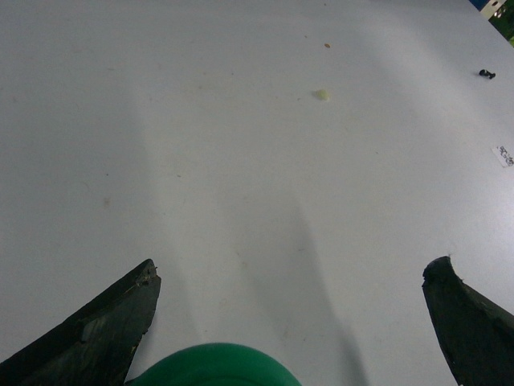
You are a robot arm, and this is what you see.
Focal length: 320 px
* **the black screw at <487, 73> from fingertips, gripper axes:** Right by 0.201 meters, up by 0.020 meters, forward by 0.246 meters
